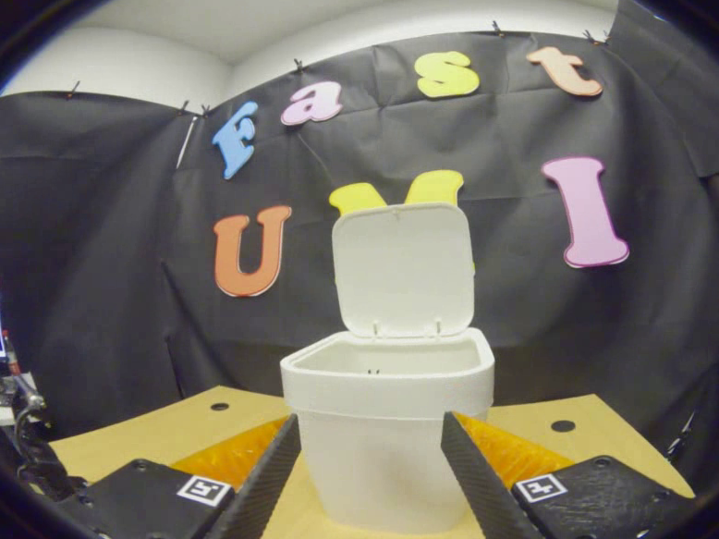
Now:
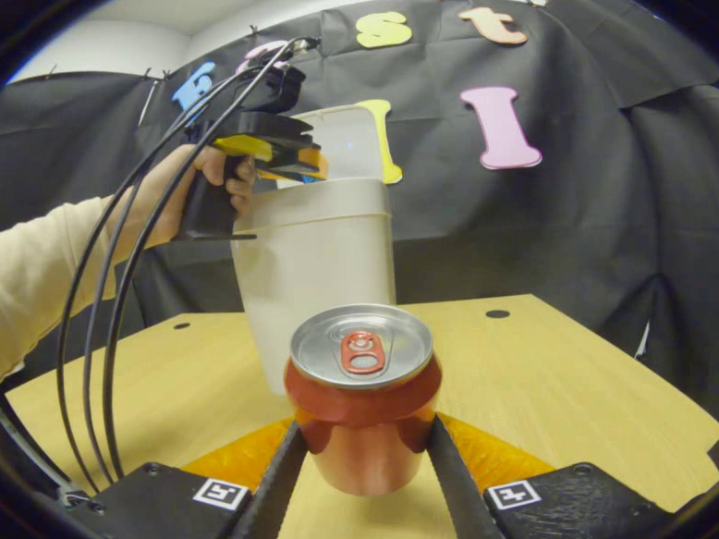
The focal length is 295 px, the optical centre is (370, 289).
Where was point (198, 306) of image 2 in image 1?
[239, 384]
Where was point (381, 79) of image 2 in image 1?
[449, 142]
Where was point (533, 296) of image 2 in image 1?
[595, 396]
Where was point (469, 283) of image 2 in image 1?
[537, 389]
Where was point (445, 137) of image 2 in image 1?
[525, 223]
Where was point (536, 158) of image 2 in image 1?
[623, 253]
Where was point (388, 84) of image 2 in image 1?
[458, 148]
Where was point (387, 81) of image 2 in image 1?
[456, 145]
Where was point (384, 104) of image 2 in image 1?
[456, 178]
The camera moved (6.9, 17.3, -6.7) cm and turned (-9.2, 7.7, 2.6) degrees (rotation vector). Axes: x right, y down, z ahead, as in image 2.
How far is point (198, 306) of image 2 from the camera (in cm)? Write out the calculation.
Same point in image 1: (239, 384)
Lens distortion: too large to triangulate
Depth ≈ 92.1 cm
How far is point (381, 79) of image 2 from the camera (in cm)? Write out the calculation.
Same point in image 1: (449, 142)
Lens distortion: too large to triangulate
Depth ≈ 67.4 cm
